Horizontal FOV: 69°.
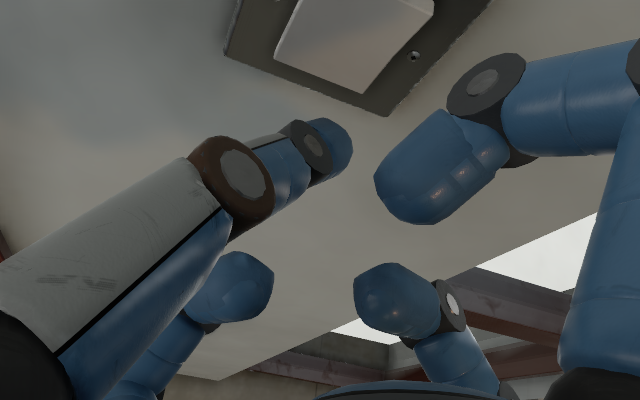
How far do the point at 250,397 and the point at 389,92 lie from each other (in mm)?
1249

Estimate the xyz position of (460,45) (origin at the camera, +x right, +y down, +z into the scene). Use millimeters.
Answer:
(60, -66, 198)

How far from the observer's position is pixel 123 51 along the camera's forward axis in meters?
0.224

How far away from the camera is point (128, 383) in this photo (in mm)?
151

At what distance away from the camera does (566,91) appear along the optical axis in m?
0.088

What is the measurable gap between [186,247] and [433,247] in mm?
319

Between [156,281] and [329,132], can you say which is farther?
[329,132]

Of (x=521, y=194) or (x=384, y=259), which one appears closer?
(x=521, y=194)

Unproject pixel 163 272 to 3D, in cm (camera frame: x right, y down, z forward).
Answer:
(-2.5, 1.1, 7.2)

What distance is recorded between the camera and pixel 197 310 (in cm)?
15.0

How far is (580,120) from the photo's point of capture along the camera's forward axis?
86 mm

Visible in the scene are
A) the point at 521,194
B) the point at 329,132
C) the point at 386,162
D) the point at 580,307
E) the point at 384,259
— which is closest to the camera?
the point at 580,307

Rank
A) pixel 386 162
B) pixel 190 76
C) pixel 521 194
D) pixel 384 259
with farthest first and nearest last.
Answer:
1. pixel 384 259
2. pixel 521 194
3. pixel 190 76
4. pixel 386 162

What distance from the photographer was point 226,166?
98mm

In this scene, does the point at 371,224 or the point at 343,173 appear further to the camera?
the point at 371,224

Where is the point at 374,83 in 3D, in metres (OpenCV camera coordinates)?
(0.025, -0.053, 0.211)

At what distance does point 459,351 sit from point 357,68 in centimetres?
11.9

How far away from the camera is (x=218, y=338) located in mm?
783

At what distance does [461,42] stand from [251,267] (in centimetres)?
13.1

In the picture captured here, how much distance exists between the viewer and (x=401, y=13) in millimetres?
165

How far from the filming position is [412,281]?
14.5 cm

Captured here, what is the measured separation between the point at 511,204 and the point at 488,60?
21.4 cm
